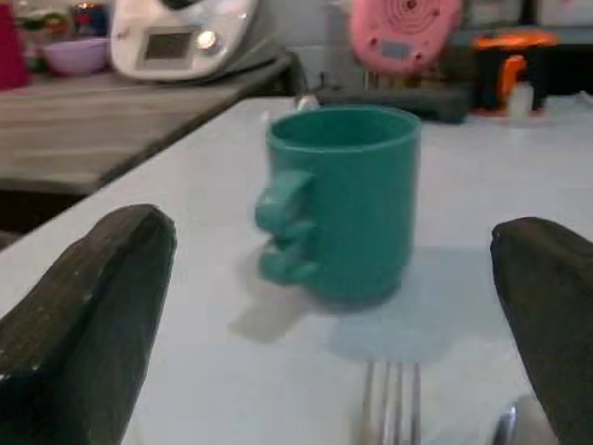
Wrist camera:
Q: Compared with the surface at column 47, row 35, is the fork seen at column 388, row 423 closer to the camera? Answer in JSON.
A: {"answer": true}
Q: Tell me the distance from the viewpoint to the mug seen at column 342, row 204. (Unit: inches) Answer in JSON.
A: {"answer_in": 8.7}
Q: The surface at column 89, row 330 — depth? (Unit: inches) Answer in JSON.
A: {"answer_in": 2.5}
